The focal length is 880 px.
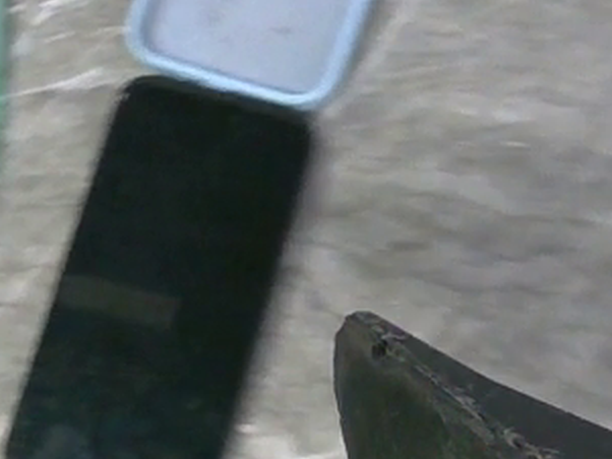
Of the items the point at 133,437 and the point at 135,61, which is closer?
the point at 133,437

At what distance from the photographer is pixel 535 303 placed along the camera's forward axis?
302mm

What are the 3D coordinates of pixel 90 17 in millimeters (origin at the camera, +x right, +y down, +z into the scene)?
(-80, -79, 318)

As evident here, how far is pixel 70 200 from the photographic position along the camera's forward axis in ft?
0.998

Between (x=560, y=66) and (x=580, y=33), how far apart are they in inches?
0.53

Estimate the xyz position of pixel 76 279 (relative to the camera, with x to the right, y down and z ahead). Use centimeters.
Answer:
(-7.8, 1.7, 29.3)

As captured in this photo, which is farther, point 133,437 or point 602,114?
point 602,114

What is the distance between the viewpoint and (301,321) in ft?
0.978

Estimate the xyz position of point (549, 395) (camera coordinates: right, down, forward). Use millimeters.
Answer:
(73, 51, 296)

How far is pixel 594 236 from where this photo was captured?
0.306 m

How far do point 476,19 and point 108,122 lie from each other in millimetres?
131

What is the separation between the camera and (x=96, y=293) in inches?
11.48

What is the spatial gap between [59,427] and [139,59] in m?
0.133

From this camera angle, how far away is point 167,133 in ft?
0.991

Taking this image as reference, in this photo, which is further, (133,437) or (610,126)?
(610,126)

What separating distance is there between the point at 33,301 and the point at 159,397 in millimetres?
56

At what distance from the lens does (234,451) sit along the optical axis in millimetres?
289

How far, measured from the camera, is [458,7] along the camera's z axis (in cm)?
32.1

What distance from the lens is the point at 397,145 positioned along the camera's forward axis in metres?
0.311

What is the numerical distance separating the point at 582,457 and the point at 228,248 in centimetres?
21.1

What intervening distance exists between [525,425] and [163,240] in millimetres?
209
